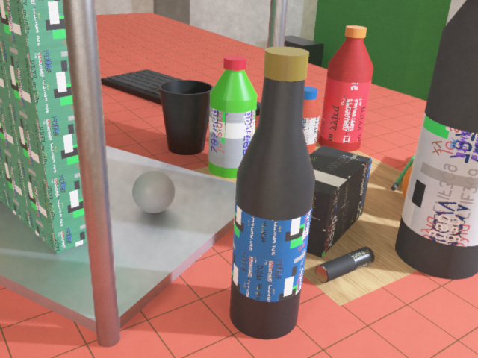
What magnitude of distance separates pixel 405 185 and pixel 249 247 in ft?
0.981

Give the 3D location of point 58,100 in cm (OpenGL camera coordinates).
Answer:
(-15.6, 6.8, -42.9)

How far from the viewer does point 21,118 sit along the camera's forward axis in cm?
45.2

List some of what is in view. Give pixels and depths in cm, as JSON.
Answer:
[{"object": "bottle", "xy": [346, 93], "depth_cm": 74.7}]

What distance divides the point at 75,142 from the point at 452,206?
35.5cm

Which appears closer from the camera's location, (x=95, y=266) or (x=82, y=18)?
(x=82, y=18)

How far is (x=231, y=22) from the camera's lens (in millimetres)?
3930

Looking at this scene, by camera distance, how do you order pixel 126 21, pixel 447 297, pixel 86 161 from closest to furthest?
pixel 86 161 < pixel 447 297 < pixel 126 21

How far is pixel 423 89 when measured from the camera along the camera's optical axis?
3207 mm

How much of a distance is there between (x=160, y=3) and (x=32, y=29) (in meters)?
3.092

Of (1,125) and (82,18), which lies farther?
(1,125)

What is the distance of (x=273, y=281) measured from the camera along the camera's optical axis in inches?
15.18

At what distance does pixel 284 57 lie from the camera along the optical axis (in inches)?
12.79

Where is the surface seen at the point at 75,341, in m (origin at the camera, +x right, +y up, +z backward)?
(-0.132, -0.131, -0.399)

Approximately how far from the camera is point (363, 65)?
0.734 m

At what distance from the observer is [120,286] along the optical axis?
0.445 meters

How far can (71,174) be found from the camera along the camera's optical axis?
0.464m

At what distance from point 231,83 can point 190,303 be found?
0.997ft
